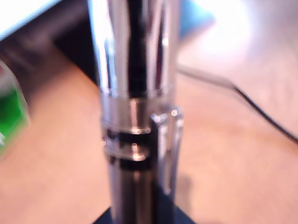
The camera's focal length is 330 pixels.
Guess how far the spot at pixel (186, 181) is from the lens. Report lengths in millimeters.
297 millimeters
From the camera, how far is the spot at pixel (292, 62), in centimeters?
34.9 centimeters
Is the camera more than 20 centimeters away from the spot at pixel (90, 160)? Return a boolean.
true
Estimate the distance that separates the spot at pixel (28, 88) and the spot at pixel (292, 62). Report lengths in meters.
0.318 meters
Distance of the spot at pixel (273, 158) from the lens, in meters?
0.291 meters
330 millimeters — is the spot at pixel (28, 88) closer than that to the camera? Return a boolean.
false
